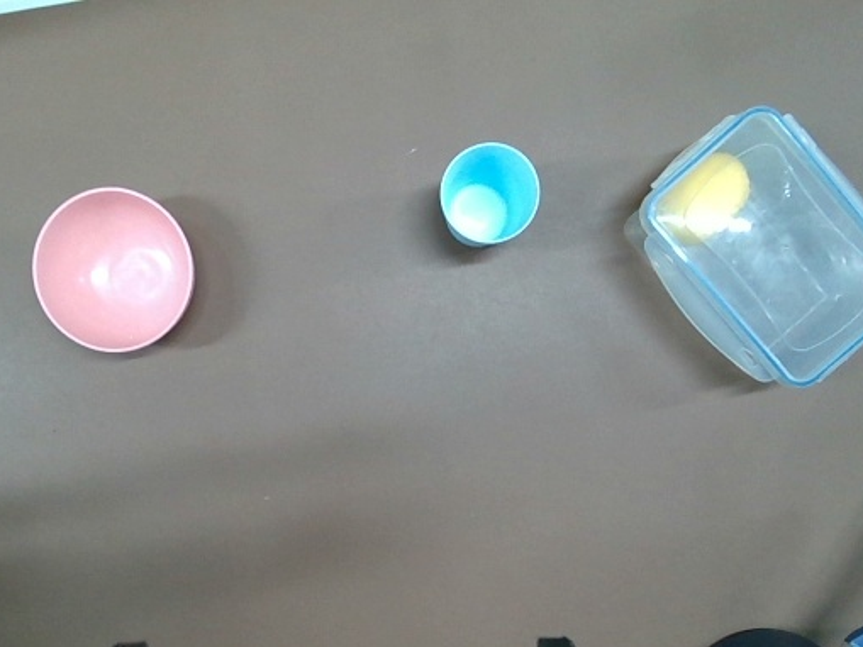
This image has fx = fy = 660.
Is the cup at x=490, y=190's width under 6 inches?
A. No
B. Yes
B
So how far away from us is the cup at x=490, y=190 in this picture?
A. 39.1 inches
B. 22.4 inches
B
